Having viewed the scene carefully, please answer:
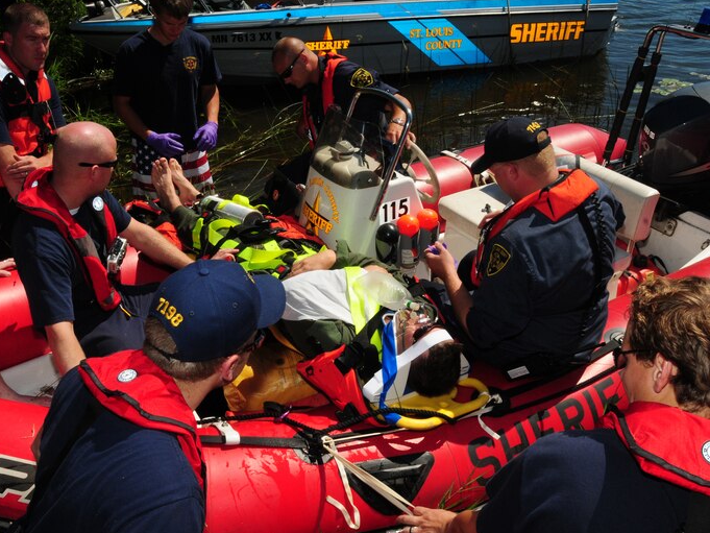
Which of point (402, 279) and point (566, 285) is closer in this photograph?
point (566, 285)

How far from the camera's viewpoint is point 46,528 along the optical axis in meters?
1.48

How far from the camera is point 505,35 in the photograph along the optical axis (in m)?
8.78

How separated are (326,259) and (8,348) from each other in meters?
1.45

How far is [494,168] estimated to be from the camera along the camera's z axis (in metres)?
2.76

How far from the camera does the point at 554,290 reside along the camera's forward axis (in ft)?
8.48

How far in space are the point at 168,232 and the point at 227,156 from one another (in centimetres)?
337

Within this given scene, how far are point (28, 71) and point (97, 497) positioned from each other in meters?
2.87

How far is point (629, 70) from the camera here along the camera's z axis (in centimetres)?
859

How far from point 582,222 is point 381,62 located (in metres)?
6.16

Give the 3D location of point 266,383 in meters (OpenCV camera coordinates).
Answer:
(-0.35, 0.46, 2.84)

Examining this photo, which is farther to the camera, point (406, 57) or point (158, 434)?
point (406, 57)

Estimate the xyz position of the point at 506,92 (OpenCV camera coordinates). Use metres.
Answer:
(1.84, -2.12, 8.85)

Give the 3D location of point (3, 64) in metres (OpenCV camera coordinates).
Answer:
(-1.74, -1.00, 3.48)

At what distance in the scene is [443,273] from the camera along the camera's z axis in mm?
2938

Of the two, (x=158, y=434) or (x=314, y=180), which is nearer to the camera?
(x=158, y=434)

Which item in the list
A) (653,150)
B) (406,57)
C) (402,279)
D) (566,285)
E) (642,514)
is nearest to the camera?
(642,514)

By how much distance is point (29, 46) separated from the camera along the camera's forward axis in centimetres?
352

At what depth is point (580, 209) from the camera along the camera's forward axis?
8.50 feet

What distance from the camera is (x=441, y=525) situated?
2.10 meters

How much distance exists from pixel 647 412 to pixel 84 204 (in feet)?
7.07

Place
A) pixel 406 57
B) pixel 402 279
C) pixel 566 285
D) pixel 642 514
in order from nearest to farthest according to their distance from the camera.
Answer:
pixel 642 514, pixel 566 285, pixel 402 279, pixel 406 57

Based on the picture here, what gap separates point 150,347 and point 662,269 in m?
3.39
